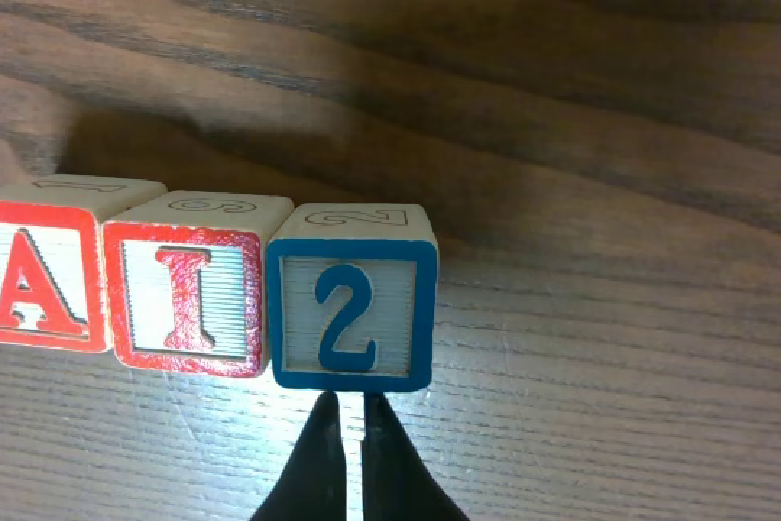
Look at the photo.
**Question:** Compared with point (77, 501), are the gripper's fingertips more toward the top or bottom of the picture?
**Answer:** The gripper's fingertips are nearer the top of the picture than point (77, 501).

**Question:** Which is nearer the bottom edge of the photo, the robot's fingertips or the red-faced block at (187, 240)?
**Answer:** The robot's fingertips are closer to the bottom edge than the red-faced block at (187, 240).

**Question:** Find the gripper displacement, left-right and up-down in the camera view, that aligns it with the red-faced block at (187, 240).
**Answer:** Jog 1.0 in left and 1.6 in up.

